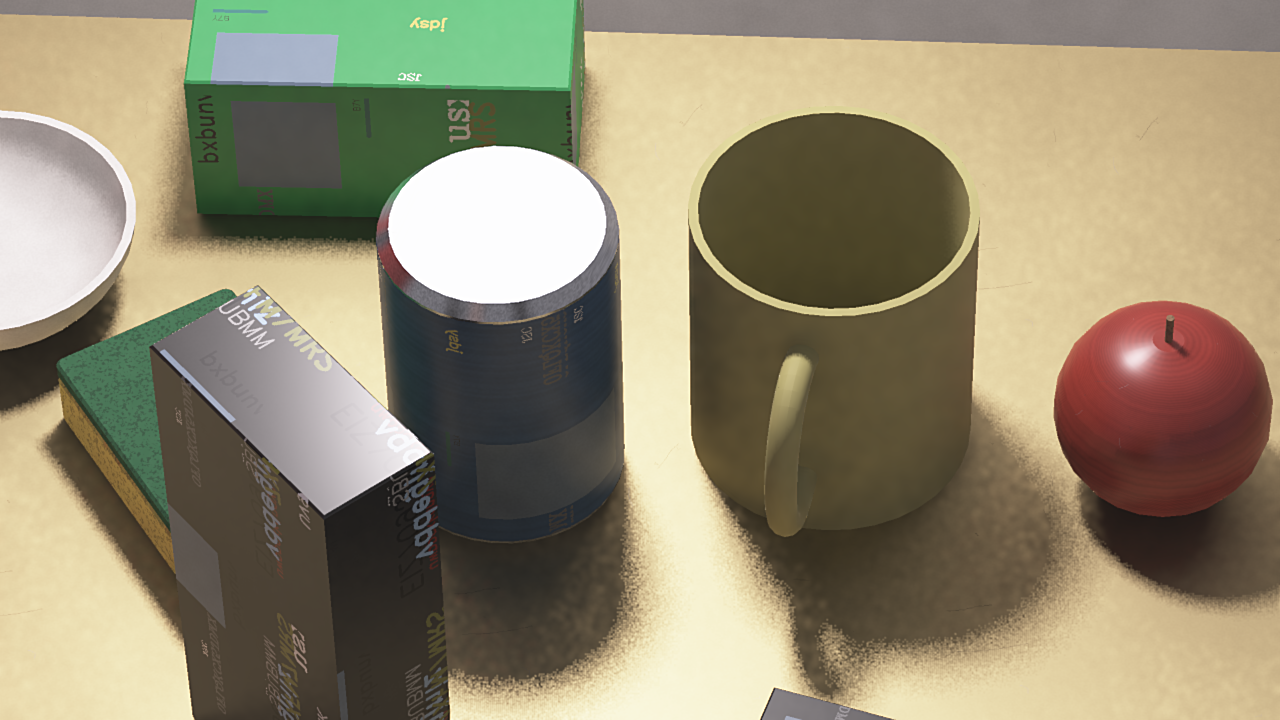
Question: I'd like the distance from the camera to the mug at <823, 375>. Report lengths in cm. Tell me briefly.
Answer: Maybe 169cm.

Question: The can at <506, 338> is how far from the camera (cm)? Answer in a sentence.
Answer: I'd say 167cm.

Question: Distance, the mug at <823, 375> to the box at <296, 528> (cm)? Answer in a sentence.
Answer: It's about 21cm.

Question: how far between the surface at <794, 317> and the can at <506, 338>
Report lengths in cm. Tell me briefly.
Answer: About 9cm.

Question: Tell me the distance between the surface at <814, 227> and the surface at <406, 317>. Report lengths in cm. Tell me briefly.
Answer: Straight line: 16cm.

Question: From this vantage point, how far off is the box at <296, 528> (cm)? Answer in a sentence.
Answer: The depth is 155cm.

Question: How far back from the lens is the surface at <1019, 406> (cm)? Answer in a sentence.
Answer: I'd say 178cm.

